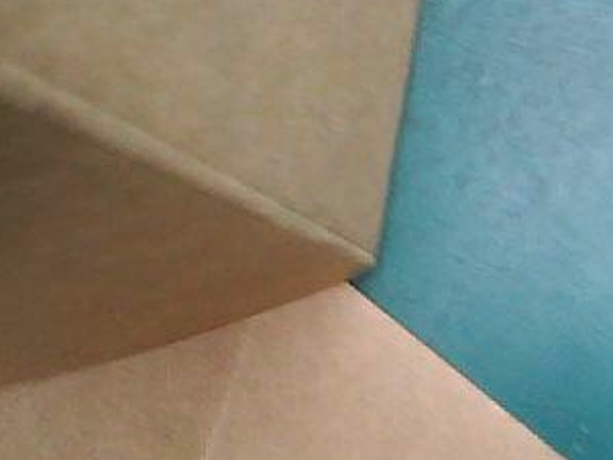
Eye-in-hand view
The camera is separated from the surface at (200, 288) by 0.183 m.
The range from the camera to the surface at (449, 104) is 0.225 m.
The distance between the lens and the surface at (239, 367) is 0.227 m.
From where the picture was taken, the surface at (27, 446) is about 0.235 m away.
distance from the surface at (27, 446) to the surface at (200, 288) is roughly 0.078 m
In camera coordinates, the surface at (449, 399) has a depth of 0.218 m.
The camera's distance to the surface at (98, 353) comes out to 0.220 m.
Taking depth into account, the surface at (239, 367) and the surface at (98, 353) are 0.031 m apart.
